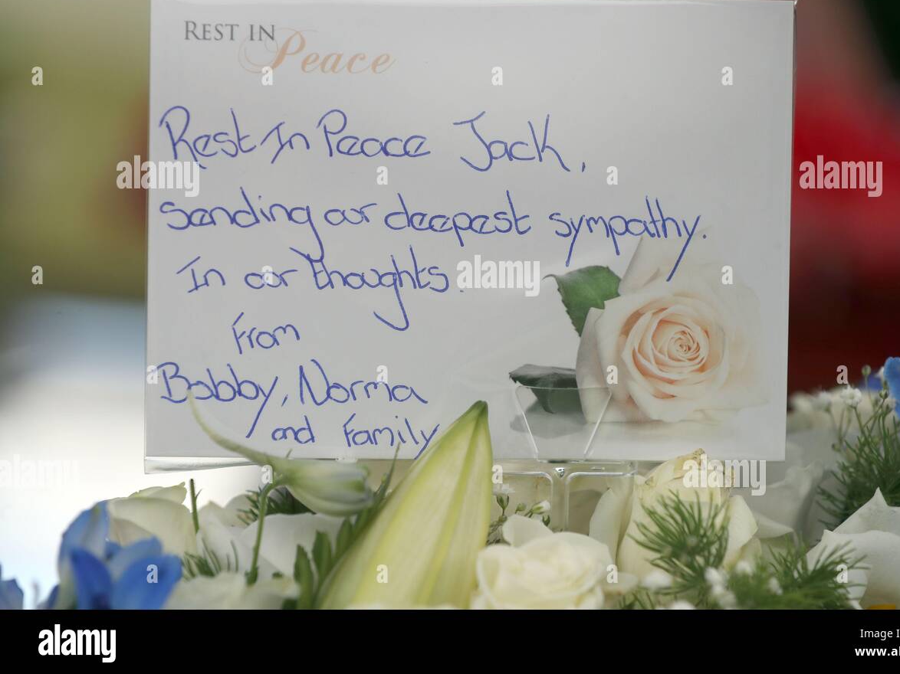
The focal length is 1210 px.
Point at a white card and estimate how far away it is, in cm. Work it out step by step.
Pixel: (467, 223)
Opposite edges: (152, 223), (786, 223)
Span in the image = 786 - 152 = 634 px
Real span ≈ 11.8 cm
Depth = focal length * real span / span in the image = 1210 * 11.8 / 634 = 22.5 cm
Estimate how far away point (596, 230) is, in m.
0.225
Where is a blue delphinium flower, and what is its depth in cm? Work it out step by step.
Pixel: (110, 568)
Opposite edges: (59, 557), (176, 582)
Span in the image = sqrt((176 - 59)^2 + (582 - 557)^2) = 120 px
Real span ≈ 2.1 cm
Depth = focal length * real span / span in the image = 1210 * 2.1 / 120 = 21.2 cm
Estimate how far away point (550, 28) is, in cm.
22.3
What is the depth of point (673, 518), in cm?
21.7
